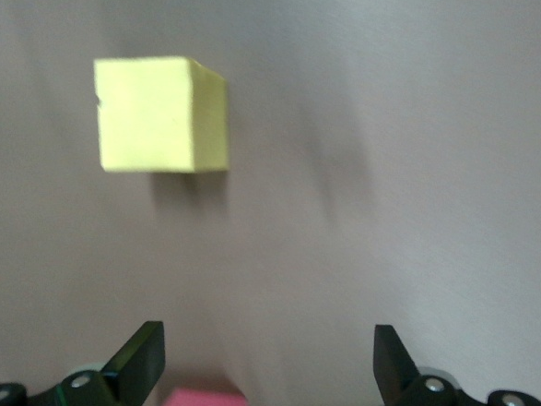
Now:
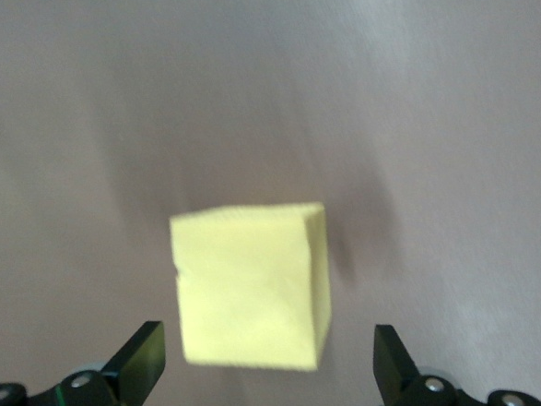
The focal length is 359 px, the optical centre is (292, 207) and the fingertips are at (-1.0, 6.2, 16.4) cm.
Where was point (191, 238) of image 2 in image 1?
[109, 74]
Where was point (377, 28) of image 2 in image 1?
out of view
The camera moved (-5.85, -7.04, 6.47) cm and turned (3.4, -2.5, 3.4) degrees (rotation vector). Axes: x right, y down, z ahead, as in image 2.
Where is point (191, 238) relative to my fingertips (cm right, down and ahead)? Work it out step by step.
Match in image 1: (109, 74)
Lens distortion: small
Without the rotation = (109, 74) rotated by (-3.4, 2.5, -3.4) degrees = (125, 110)
Parallax in y = 110 − 238 = -128 px
Pixels from centre = 110 − 207 = -97 px
Depth = (focal length × move down − pixels from centre × move ahead) ÷ parallax = (359 × (-7.04) − (-97) × 6.47) ÷ (-128) = (-2527.36 − (-627.59)) ÷ (-128) = -1899.77 ÷ (-128) = 14.8 cm
Right of the camera = (x − centre x) × depth ÷ focal length = (191 − 292) × 14.8 ÷ 359 = -4.2 cm
Down from the camera = (y − centre y) × depth ÷ focal length = (238 − 207) × 14.8 ÷ 359 = 1.3 cm
From the fingertips = (right, down, depth) − fingertips = (-4.2, 1.3, 14.8) − (-1.0, 6.2, 16.4) = (-3.2, -4.9, -1.6) cm
Would closing now pinch that exact spot? no
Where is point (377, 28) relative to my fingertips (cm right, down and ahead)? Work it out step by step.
Match in image 1: out of view, so can't triangulate
Estimated depth ≈ 18.2 cm
Right of the camera ≈ 4.4 cm
Down from the camera ≈ -9.2 cm
From the fingertips = (right, down, depth) − fingertips = (4.4, -9.2, 18.2) − (-1.0, 6.2, 16.4) = (5.4, -15.4, 1.8) cm
Would closing now pinch that exact spot? no
